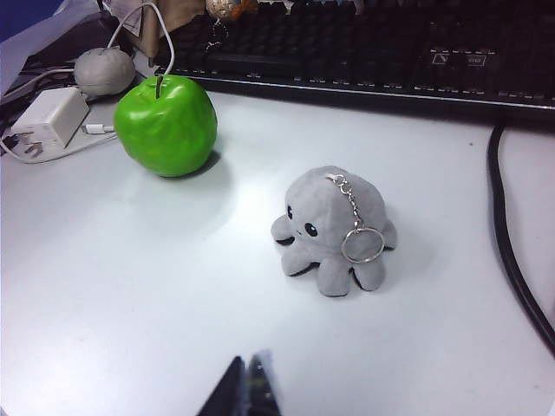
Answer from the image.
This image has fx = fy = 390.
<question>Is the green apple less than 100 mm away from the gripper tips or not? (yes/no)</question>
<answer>no</answer>
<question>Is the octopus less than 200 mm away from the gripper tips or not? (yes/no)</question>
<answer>yes</answer>
